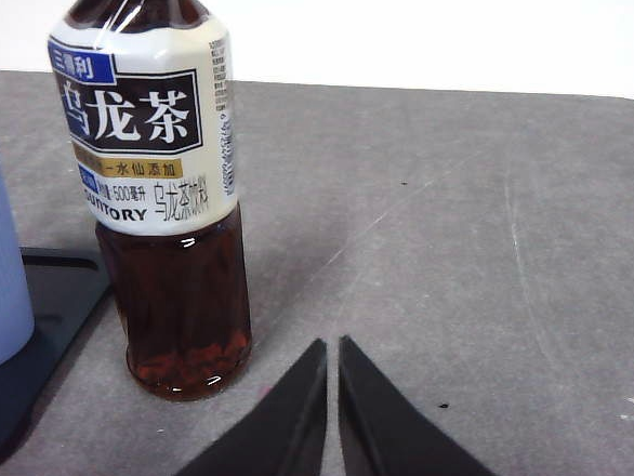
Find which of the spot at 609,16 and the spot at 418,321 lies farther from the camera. the spot at 609,16
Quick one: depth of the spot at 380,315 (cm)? 30.4 centimetres
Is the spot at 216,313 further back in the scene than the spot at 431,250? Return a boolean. false
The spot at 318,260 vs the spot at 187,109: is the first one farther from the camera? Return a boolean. true
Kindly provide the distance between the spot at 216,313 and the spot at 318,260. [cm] 13.2 centimetres
